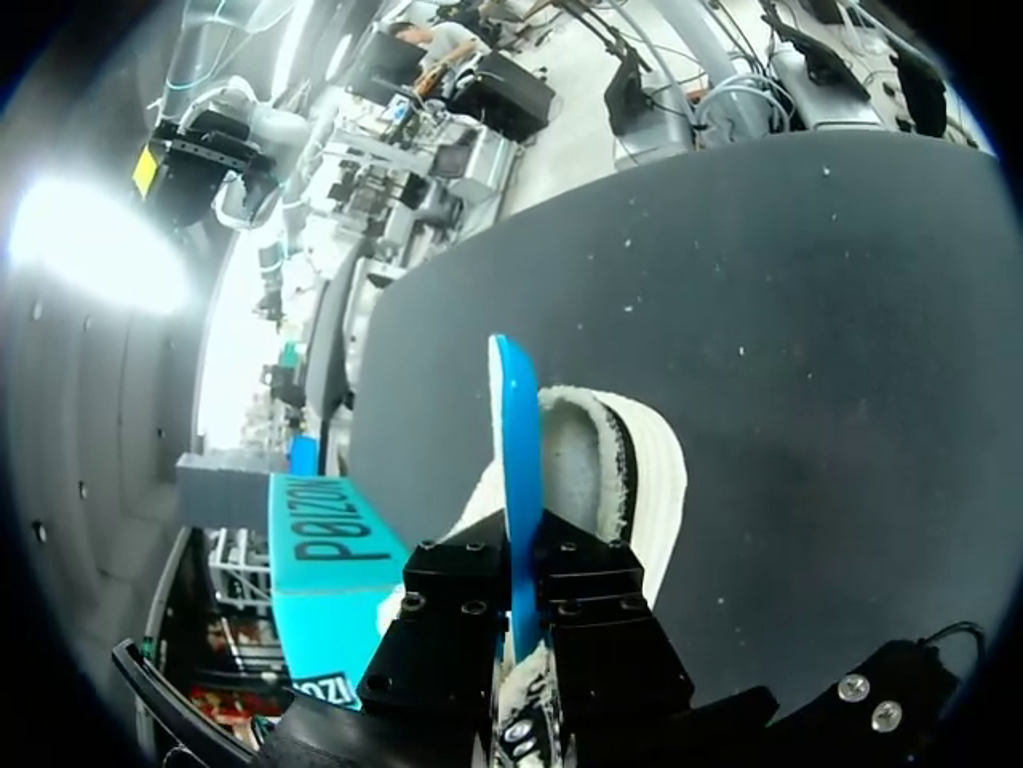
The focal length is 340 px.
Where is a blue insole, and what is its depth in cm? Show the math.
Location: (512, 434)
Edges: (504, 497), (542, 494)
Size in the image = √((542 − 504)² + (497 − 494)²) = 38 px
Actual size ≈ 1.1 cm
Distance from the camera = focal length × actual size / size in the image = 340 × 1.1 / 38 = 9.8 cm
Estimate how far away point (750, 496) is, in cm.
11.0
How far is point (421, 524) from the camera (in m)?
0.315
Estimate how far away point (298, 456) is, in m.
1.134
